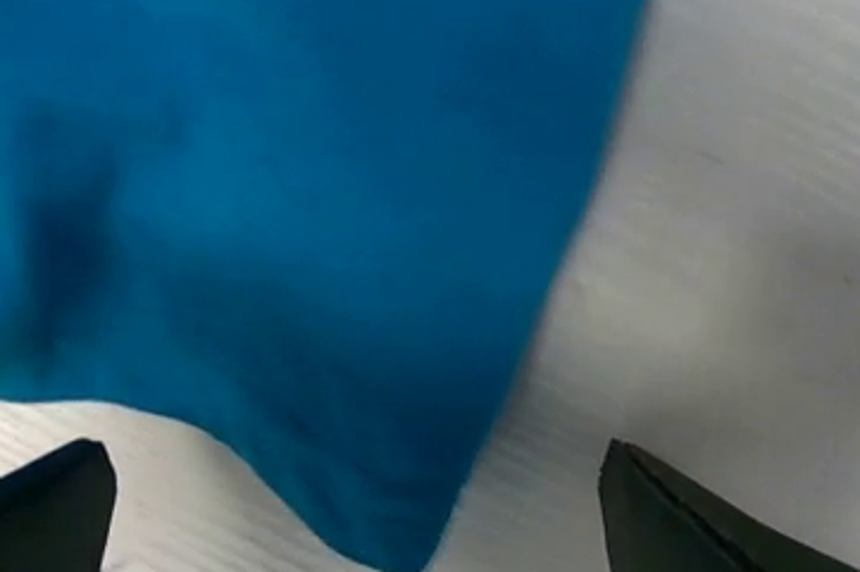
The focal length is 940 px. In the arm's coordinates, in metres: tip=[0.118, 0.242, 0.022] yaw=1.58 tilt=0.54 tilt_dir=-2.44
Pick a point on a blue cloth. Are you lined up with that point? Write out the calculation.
Blue cloth: at (222, 72)
Spot straight below the gripper: (359, 460)
Error right in the picture: about -0.017 m
Error up in the picture: about 0.059 m
Picture right, in the arm's axes = (cos(yaw), sin(yaw)) = (cos(1.58), sin(1.58)) = (-0.009, 1.000)
Picture up, in the arm's axes = (-sin(yaw), cos(yaw)) = (-1.000, -0.009)
Move = error right * picture right + error up * picture up = -0.017 * (-0.009, 1.000) + 0.059 * (-1.000, -0.009) = (-0.059, -0.018) m
Goal = tip + move = (0.118, 0.242) + (-0.059, -0.018) = (0.059, 0.224) m
Length of the move = sqrt((-0.059)^2 + (-0.018)^2) = 0.062 m
Lined up (within 0.02 m)? 0.062 >= 0.02, so no
